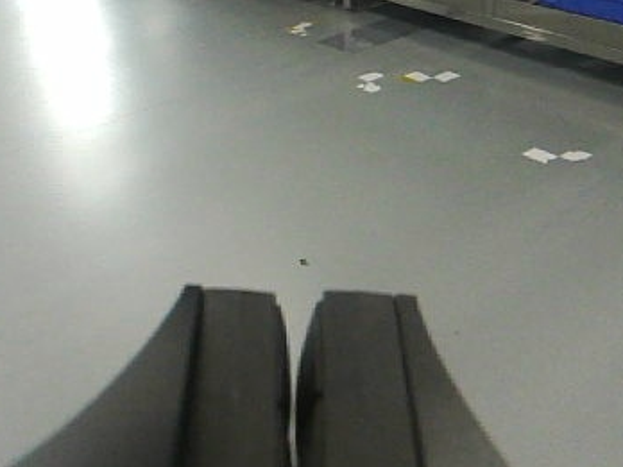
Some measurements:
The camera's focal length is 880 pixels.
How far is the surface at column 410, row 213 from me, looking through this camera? 186.9 centimetres.
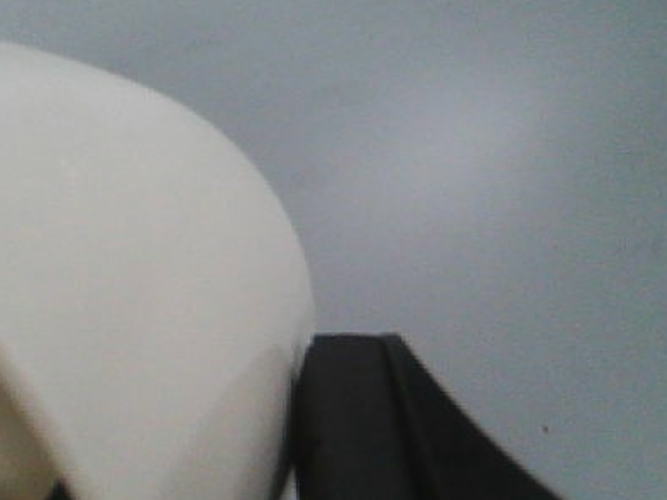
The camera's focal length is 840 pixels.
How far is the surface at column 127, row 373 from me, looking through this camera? 8.8 centimetres.
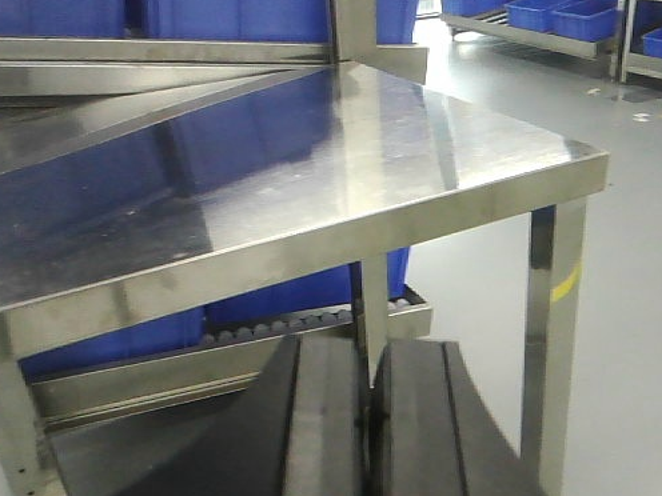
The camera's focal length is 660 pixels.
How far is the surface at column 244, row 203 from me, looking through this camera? 53.4 centimetres.
